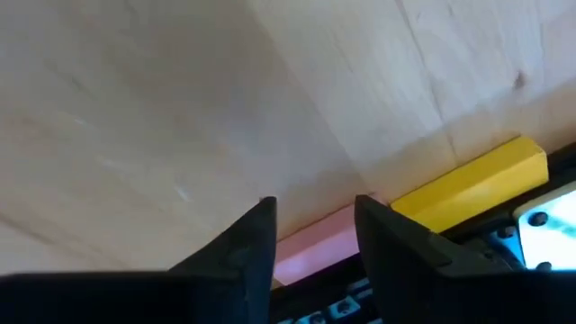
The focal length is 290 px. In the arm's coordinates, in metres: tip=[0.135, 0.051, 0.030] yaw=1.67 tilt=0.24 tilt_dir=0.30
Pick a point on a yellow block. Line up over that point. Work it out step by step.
Yellow block: pixel (508, 171)
Spot straight below the gripper: (305, 149)
Gap right in the image ≈ 0.105 m
Gap up in the image ≈ -0.010 m
Image right, in the arm's axes = (cos(yaw), sin(yaw)) = (cos(1.67), sin(1.67)) = (-0.099, 0.995)
Image up, in the arm's axes = (-sin(yaw), cos(yaw)) = (-0.995, -0.099)
Move = gap right · image right + gap up · image up = 0.105 · (-0.099, 0.995) + (-0.010) · (-0.995, -0.099) = (0.000, 0.105) m
New position = tip + move = (0.135, 0.051) + (0.000, 0.105) = (0.135, 0.156) m
Distance to move = √(0.000² + 0.105²) = 0.105 m
Lined up before moving (within 0.02 m)? 0.105 ≥ 0.02, so no
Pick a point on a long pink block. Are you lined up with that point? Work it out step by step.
Long pink block: pixel (322, 243)
Spot straight below the gripper: (305, 149)
Gap right in the image ≈ 0.011 m
Gap up in the image ≈ -0.056 m
Image right, in the arm's axes = (cos(yaw), sin(yaw)) = (cos(1.67), sin(1.67)) = (-0.099, 0.995)
Image up, in the arm's axes = (-sin(yaw), cos(yaw)) = (-0.995, -0.099)
Move = gap right · image right + gap up · image up = 0.011 · (-0.099, 0.995) + (-0.056) · (-0.995, -0.099) = (0.055, 0.016) m
New position = tip + move = (0.135, 0.051) + (0.055, 0.016) = (0.190, 0.067) m
Distance to move = √(0.055² + 0.016²) = 0.057 m
Lined up (within 0.02 m)? 0.057 ≥ 0.02, so no
